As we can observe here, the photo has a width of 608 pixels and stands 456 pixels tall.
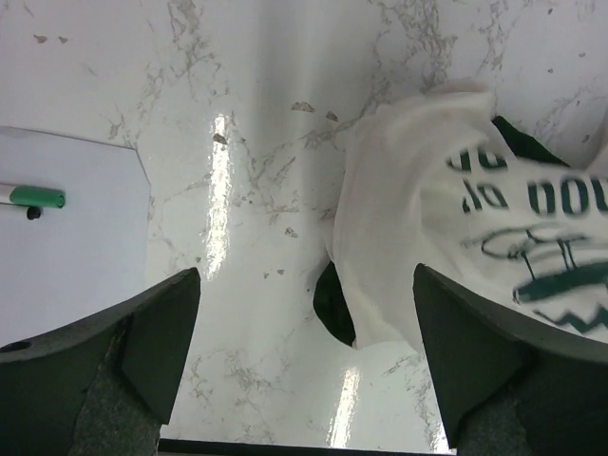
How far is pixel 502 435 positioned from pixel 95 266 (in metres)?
0.292

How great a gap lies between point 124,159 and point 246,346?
17.7 cm

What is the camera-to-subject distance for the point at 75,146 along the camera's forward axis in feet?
0.840

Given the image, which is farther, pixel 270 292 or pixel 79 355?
pixel 270 292

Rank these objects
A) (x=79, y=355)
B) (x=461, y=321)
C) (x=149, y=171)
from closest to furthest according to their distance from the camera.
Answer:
(x=79, y=355)
(x=461, y=321)
(x=149, y=171)

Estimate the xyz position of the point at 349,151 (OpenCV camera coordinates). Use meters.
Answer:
(0.027, -0.054, 0.258)

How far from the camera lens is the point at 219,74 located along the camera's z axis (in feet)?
0.811

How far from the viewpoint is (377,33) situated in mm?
244

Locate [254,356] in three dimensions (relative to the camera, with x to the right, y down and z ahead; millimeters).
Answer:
(-48, 110, 321)

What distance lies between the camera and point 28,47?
0.773 ft

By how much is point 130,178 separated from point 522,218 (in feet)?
0.834

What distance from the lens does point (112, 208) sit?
271 mm

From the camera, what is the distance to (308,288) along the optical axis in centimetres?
30.2

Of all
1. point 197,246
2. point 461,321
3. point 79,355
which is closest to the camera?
point 79,355

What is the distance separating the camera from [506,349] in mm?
79

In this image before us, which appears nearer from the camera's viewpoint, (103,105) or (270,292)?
(103,105)

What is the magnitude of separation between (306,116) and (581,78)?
19.6 cm

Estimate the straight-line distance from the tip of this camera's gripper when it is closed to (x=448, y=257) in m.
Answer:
0.101

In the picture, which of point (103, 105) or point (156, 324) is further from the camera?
point (103, 105)

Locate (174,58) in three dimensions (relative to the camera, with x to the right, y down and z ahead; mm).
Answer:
(-89, -112, 242)

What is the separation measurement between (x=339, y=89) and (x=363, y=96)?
1.7 centimetres

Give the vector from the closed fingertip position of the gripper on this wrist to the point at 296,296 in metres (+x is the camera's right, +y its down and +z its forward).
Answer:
(-0.009, 0.036, 0.155)

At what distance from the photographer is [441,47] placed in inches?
9.80

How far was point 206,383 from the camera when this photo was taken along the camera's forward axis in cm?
32.7

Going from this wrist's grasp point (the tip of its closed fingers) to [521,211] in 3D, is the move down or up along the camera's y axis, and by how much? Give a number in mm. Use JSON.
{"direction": "up", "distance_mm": 28}

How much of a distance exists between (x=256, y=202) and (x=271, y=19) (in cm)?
12.3

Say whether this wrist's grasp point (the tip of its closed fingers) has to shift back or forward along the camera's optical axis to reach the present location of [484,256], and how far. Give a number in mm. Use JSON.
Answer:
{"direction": "forward", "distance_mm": 61}
